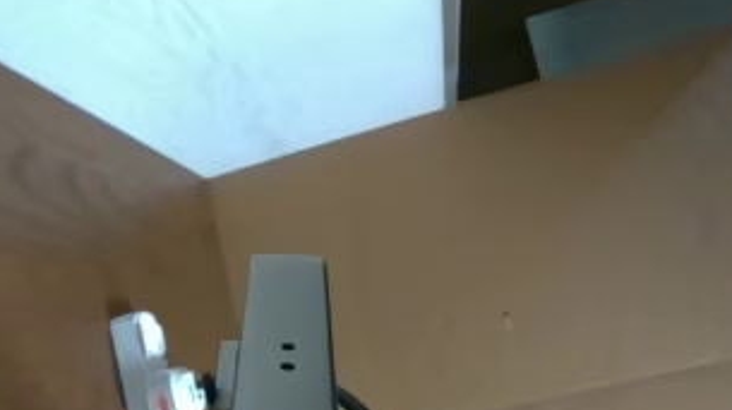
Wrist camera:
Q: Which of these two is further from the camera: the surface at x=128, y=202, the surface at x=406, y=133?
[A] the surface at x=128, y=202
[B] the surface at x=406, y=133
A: B
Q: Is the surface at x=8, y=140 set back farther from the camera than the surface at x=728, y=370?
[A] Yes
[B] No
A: B
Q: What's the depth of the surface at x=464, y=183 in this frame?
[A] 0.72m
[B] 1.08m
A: B
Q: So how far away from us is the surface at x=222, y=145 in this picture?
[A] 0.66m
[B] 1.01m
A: B
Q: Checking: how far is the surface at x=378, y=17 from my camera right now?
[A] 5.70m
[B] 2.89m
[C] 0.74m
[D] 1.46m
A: C
